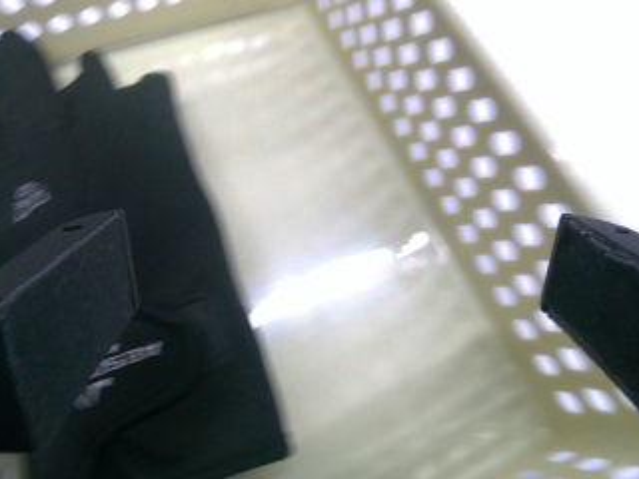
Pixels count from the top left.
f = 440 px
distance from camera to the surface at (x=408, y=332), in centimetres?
19.3 centimetres
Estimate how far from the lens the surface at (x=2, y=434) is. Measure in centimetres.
5.9 centimetres
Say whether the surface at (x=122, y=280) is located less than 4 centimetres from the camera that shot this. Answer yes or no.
no
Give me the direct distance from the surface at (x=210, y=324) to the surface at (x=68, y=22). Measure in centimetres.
16.9 centimetres
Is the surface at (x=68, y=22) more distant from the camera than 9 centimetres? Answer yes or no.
yes
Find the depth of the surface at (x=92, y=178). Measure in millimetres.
198 millimetres
